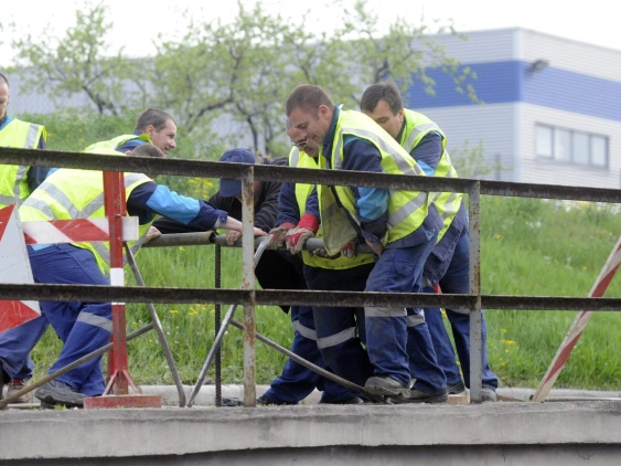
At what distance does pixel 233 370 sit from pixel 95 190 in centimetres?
567

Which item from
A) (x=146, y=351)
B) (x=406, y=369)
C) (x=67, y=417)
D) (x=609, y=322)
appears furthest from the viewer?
(x=609, y=322)

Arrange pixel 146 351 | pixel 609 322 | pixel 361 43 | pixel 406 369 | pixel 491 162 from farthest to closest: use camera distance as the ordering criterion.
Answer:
pixel 491 162 > pixel 361 43 > pixel 609 322 > pixel 146 351 > pixel 406 369

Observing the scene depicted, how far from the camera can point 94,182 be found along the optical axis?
11838 millimetres

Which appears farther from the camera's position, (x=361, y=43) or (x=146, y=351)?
(x=361, y=43)

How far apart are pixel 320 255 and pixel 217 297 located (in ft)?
7.93

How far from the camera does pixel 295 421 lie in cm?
867

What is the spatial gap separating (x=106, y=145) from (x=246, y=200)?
413cm

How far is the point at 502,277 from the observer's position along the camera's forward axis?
2389cm

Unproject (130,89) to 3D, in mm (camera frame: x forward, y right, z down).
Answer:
(41609, -3419, -2717)

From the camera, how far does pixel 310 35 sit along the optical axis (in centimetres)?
4188

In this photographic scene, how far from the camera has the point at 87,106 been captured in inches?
1621

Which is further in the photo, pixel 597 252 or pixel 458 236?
pixel 597 252

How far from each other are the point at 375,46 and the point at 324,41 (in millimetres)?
1471

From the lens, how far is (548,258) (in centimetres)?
2726

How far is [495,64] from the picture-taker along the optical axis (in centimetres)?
5765

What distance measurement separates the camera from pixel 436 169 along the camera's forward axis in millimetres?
12480

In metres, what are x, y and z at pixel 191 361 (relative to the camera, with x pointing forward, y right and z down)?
(17.09, -0.93, 1.00)

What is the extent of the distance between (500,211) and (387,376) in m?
20.9

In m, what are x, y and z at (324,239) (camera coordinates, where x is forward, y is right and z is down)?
(10.84, 0.07, 0.03)

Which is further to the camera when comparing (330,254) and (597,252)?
(597,252)

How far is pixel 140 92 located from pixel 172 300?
107 ft

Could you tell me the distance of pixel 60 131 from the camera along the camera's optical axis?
90.7ft
